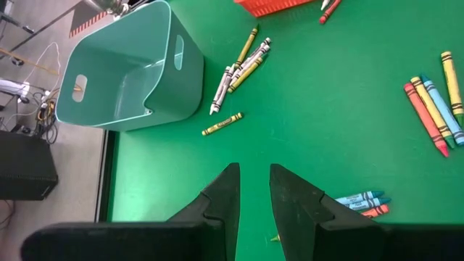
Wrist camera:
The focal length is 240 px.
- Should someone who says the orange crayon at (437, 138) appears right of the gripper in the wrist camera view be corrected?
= no
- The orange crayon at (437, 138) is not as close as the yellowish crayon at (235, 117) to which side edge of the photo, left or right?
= left
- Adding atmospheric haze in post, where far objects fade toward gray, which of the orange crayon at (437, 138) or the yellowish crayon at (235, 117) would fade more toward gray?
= the yellowish crayon
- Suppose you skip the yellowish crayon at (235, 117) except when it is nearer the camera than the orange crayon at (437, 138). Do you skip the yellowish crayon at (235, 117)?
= yes
